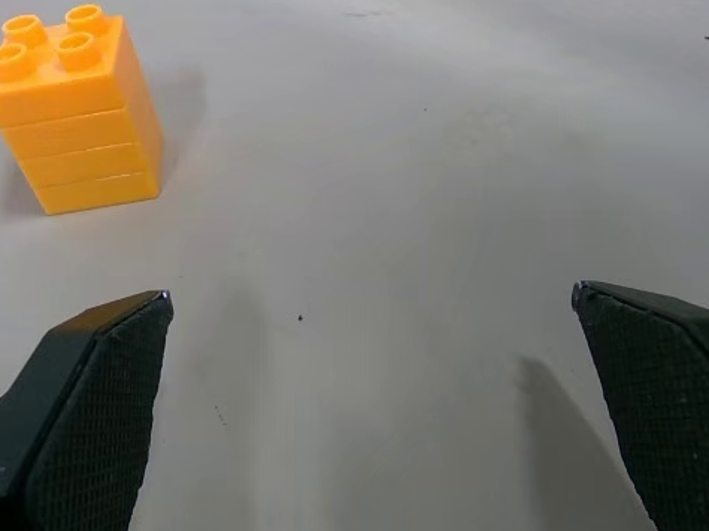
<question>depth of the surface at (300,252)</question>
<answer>0.147 m</answer>
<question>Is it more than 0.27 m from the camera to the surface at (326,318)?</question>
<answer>No</answer>
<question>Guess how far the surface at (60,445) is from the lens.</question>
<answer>0.059 m</answer>
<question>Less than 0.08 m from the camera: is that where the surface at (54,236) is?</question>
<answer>No</answer>
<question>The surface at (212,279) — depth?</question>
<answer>0.142 m</answer>
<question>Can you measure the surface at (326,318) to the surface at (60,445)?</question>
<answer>0.077 m</answer>
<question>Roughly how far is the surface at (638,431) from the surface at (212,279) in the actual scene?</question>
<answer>0.096 m</answer>
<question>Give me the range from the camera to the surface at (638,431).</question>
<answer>0.083 m</answer>
